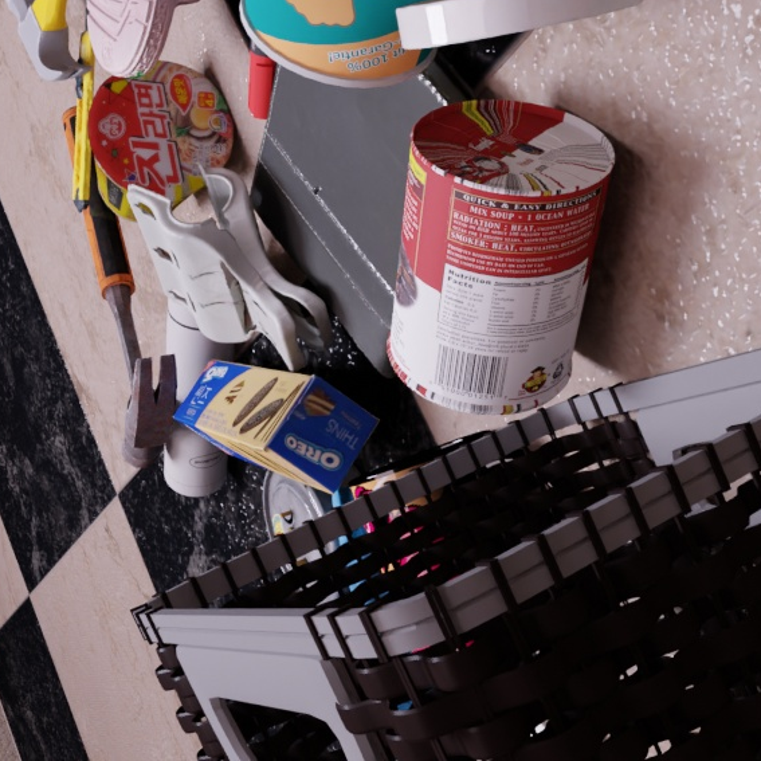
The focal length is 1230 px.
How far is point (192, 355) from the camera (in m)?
0.936
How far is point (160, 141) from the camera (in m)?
0.838
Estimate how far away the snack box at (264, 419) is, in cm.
81.6
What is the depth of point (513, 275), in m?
0.513
